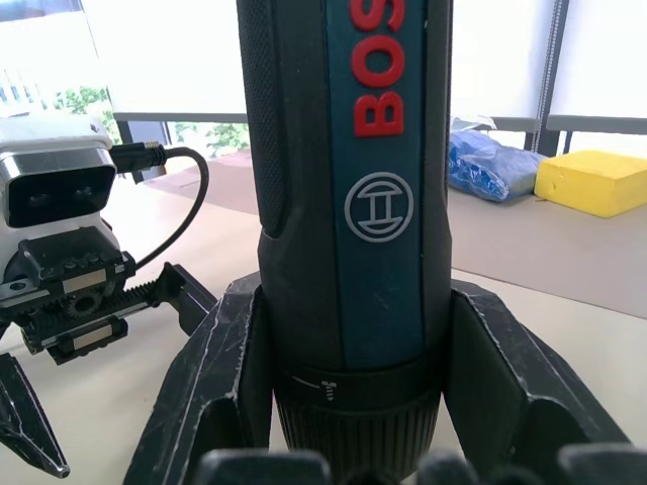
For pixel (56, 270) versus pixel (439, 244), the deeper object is pixel (56, 270).
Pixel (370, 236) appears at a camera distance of 6.6 cm.
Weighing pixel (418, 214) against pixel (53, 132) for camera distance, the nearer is pixel (418, 214).
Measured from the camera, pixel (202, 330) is 6.9 cm away.
